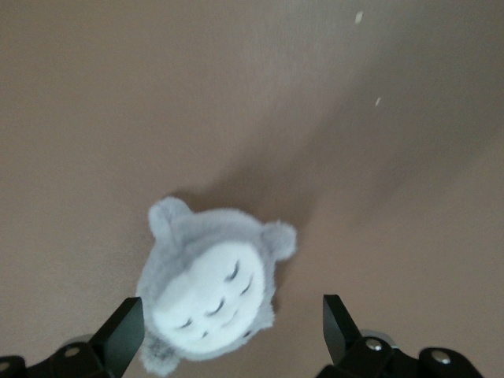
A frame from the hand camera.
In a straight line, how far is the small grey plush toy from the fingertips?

2.3 cm

